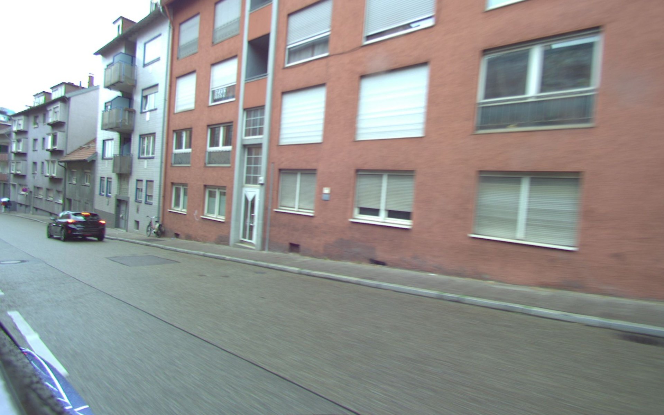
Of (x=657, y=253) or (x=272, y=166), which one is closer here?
(x=657, y=253)

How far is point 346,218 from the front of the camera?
10.4 metres

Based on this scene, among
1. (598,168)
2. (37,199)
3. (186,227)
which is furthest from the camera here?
(37,199)

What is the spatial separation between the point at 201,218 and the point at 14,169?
152 feet

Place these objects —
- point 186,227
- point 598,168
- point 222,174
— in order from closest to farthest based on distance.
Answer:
point 598,168 < point 222,174 < point 186,227

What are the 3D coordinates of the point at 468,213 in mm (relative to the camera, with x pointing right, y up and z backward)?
(3308, -158, -8057)

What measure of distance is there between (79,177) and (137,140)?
512 inches

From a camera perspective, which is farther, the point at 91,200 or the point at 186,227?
the point at 91,200

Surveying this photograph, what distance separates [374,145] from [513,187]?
3.76m

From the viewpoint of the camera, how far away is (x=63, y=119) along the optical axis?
33888mm

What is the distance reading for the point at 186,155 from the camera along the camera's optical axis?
57.4 ft

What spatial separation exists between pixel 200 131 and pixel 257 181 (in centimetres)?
426

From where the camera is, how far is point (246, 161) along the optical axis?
14.3 metres

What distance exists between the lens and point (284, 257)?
11.4 m

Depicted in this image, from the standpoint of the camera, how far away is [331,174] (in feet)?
35.6

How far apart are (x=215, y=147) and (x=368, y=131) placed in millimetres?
8503

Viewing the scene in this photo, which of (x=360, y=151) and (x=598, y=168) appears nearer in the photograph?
(x=598, y=168)

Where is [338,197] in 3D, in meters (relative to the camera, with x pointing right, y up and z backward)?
(0.36, 0.26, -10.66)

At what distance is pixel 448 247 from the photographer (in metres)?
8.33

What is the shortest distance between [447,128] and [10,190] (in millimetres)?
61232

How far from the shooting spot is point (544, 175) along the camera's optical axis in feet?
23.5

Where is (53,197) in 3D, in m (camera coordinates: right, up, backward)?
(-28.98, 0.91, -36.52)

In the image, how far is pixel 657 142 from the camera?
5.92 m
